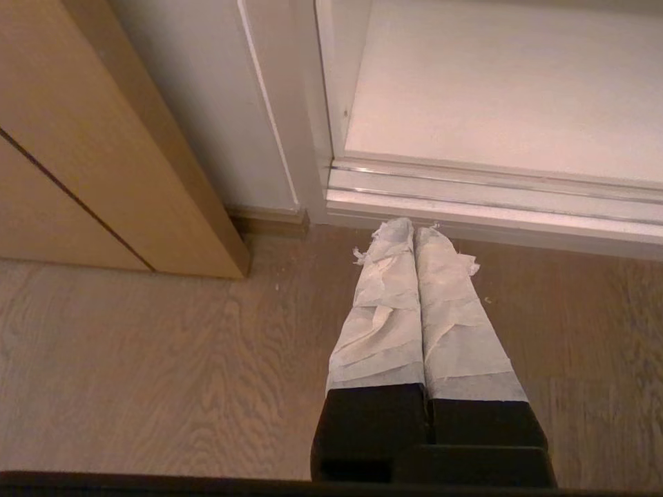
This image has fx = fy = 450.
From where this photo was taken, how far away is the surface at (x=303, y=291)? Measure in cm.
Its depth is about 76.0 cm.
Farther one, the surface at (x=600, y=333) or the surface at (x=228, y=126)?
The surface at (x=600, y=333) is the farther one.
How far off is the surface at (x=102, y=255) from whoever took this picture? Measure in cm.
74.1 cm from the camera.
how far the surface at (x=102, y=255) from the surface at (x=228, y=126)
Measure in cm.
About 32.6 cm apart.
